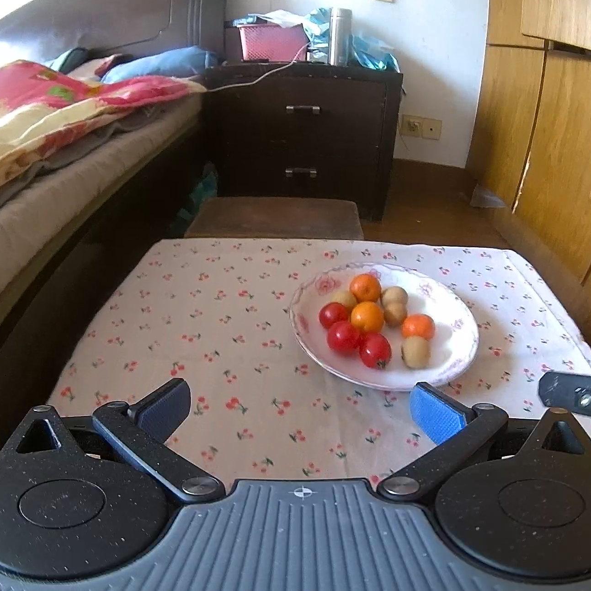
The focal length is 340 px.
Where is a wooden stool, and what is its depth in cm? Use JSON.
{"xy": [275, 218], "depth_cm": 54.5}
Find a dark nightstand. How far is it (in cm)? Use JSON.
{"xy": [304, 134], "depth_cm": 90.4}
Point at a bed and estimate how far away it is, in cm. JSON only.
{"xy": [29, 170], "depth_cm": 27.4}
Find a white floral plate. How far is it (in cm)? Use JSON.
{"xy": [454, 357], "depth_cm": 29.5}
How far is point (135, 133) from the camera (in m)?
0.493
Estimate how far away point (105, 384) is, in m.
0.271
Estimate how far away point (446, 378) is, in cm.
26.2
